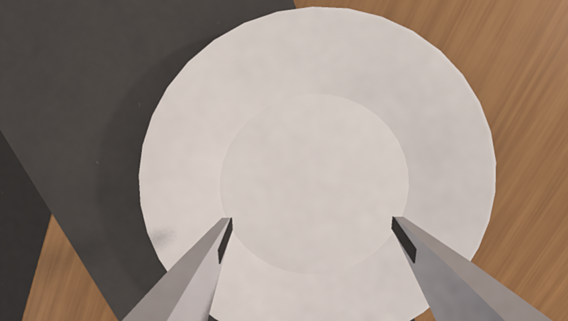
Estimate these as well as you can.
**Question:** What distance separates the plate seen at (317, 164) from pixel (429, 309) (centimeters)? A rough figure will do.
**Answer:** My estimate is 17 centimeters.

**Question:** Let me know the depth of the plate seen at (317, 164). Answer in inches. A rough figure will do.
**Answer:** I'd estimate 10 inches.

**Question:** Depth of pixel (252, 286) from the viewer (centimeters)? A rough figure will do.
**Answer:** Roughly 26 centimeters.

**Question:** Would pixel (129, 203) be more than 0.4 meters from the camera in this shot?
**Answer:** no

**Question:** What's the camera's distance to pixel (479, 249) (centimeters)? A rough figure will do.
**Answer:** Close to 26 centimeters.

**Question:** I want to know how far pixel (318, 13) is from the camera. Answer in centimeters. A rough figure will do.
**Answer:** About 20 centimeters from the camera.

